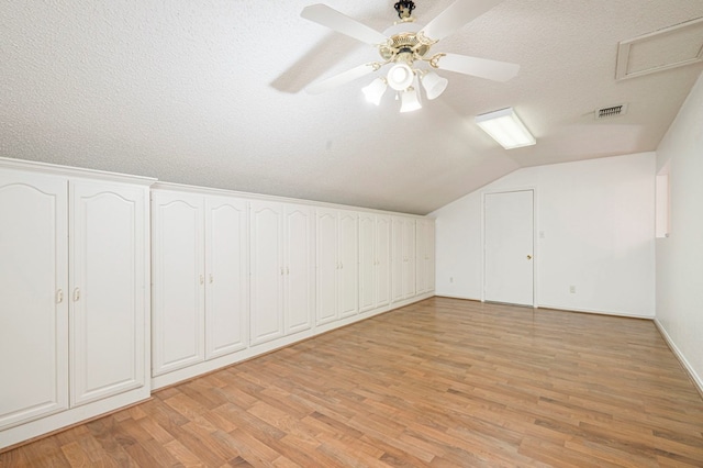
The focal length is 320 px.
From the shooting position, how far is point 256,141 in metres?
2.83

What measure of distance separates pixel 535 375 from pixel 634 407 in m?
0.72

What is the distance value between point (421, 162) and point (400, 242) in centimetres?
202

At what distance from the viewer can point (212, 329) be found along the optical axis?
319 cm

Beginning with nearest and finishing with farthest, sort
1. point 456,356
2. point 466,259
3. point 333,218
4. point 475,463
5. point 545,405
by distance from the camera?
point 475,463
point 545,405
point 456,356
point 333,218
point 466,259

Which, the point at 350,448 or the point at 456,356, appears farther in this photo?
the point at 456,356

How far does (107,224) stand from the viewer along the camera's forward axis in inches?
96.2

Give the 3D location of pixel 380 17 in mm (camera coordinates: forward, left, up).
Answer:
(1855, -170, 1269)

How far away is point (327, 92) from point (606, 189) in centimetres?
525

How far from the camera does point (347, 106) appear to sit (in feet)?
8.94

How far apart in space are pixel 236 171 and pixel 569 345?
4.31 m

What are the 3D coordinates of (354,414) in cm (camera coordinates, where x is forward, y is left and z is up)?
(236, -2, -134)

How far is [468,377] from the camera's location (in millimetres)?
2963

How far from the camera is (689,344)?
2.99m

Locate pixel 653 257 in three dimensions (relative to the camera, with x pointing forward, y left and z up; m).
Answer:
(4.90, -4.66, -0.36)

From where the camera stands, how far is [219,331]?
3.24 meters

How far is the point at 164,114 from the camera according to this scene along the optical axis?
7.29 feet

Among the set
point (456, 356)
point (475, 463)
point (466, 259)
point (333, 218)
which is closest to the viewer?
point (475, 463)

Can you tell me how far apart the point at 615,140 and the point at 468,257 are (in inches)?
124

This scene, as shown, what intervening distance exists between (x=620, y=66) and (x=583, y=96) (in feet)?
1.72

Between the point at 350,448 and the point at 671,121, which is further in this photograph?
the point at 671,121

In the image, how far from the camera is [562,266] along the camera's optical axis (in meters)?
5.64

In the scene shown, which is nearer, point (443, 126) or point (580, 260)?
point (443, 126)
